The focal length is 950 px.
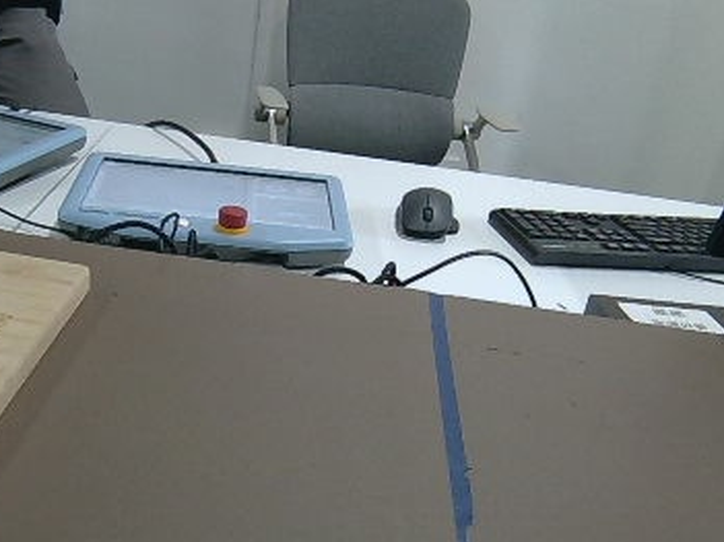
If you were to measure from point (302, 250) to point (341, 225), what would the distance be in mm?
77

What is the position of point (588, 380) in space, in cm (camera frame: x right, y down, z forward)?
(14.2, 6.9, 61.1)

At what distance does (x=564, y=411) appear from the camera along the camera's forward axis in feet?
1.87

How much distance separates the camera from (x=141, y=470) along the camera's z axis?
44.4 centimetres

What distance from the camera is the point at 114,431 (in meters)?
0.47

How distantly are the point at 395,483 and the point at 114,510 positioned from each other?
0.14 metres

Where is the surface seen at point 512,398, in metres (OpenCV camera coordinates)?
(0.089, 0.076, 0.572)

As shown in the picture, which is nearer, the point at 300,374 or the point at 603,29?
the point at 300,374

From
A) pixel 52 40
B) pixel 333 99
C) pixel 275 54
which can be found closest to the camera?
pixel 52 40

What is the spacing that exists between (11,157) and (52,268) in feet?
1.65

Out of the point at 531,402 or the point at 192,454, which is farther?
the point at 531,402

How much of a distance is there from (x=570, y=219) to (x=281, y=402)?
743mm

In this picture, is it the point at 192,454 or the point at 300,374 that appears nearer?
the point at 192,454

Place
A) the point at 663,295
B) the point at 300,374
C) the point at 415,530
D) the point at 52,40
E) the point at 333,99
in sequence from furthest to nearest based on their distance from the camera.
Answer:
the point at 333,99
the point at 52,40
the point at 663,295
the point at 300,374
the point at 415,530

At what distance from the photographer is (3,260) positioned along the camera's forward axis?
0.59 metres

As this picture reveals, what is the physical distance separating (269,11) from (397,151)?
0.52m

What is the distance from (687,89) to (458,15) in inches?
26.53

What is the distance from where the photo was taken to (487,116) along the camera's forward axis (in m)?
2.30

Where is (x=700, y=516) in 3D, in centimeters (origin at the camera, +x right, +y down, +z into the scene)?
(17.0, 12.4, 49.1)

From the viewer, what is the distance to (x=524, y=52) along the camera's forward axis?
2.55 metres

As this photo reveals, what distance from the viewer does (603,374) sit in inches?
24.45

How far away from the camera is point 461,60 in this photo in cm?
237.1

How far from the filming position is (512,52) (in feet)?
8.36
